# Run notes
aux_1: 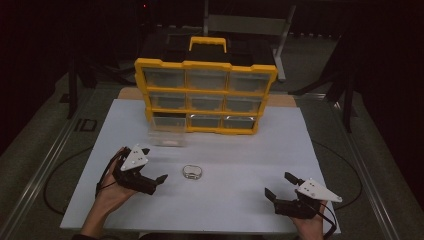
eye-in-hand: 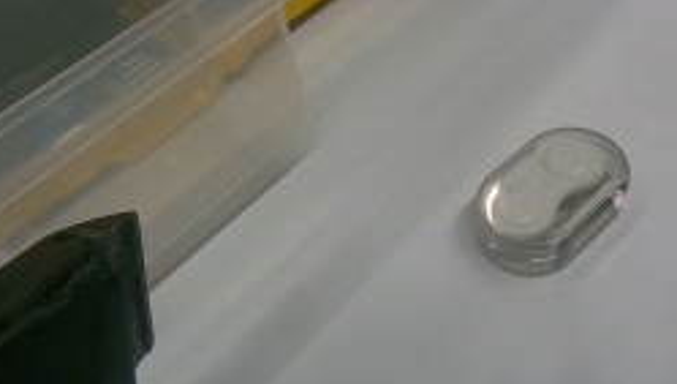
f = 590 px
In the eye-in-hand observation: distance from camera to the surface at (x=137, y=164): 19.4 cm
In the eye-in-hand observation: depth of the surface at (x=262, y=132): 22.6 cm
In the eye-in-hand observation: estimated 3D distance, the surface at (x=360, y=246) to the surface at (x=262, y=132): 5.8 cm
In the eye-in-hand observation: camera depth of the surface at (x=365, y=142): 26.6 cm
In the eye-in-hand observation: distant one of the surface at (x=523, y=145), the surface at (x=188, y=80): the surface at (x=523, y=145)
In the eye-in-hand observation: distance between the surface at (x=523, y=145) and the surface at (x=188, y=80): 12.5 cm
